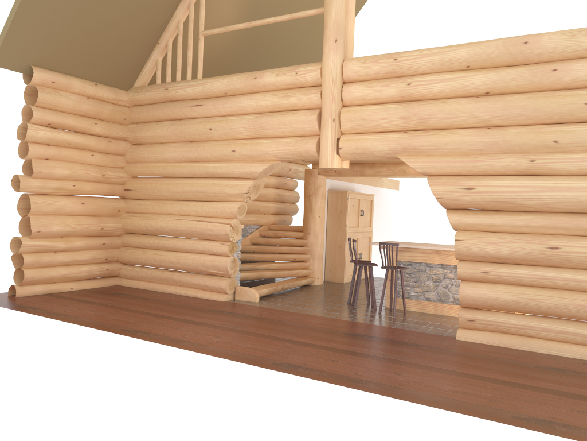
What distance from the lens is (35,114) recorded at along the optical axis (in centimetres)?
959

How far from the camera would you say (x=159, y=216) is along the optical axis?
36.2 ft

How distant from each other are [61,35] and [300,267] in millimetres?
7150

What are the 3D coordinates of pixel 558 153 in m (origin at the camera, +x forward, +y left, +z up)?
(7.09, -3.70, 0.93)

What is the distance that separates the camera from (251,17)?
491 inches

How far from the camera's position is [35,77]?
9586 millimetres

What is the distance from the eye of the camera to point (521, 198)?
7205 mm

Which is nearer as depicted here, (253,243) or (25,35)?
(25,35)

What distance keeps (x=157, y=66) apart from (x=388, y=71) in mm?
5489

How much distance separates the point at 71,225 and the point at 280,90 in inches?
199

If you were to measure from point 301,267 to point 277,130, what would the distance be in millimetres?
4292

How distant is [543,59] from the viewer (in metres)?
7.25

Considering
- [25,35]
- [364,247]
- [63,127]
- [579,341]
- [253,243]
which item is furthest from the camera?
[364,247]

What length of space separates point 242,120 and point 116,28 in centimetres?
325

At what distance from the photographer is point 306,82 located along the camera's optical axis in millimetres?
9188

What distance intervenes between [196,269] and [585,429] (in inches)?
296

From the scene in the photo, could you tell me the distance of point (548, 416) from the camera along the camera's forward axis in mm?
4761

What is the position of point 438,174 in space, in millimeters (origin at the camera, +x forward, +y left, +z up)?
(8003, -2279, 717)

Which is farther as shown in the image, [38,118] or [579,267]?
[38,118]

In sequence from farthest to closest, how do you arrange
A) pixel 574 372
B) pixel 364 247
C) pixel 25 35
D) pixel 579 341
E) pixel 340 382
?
pixel 364 247
pixel 25 35
pixel 579 341
pixel 574 372
pixel 340 382

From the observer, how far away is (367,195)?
14295mm

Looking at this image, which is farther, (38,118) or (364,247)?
(364,247)

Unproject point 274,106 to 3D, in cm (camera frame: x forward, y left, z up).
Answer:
(955, 36, 214)
